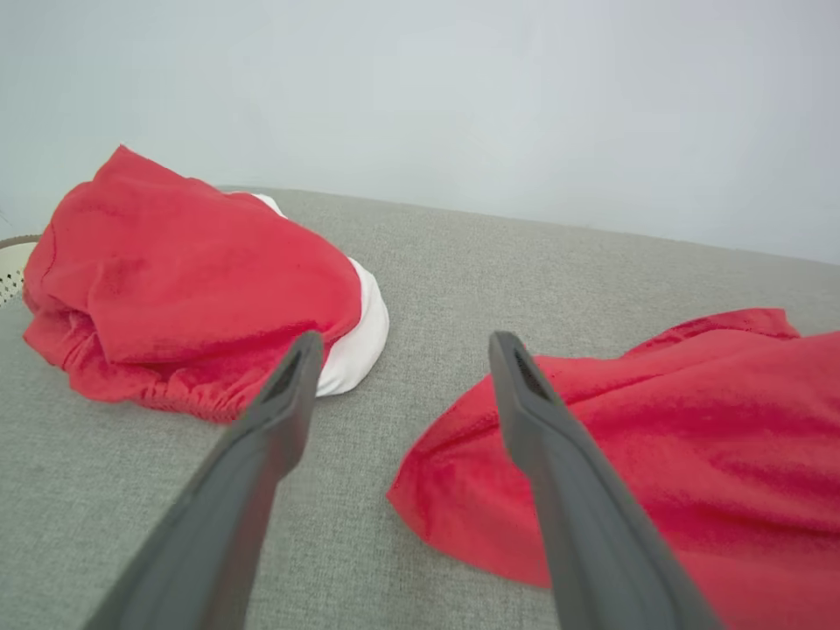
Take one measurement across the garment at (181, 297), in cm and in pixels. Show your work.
Actual size ≈ 18.7 cm
Edges: (35, 247), (372, 364)
Size in pixels = √((372 − 35)² + (364 − 247)²) = 357 px
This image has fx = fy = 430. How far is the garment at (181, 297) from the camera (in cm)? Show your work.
Depth = focal length × actual size / size in pixels = 430 × 18.7 / 357 = 22.5 cm
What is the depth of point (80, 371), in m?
0.19
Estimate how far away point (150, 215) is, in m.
0.24
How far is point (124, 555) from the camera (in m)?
0.15
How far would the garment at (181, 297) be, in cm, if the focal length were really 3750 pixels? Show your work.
Depth = focal length × actual size / size in pixels = 3750 × 18.7 / 357 = 196.4 cm
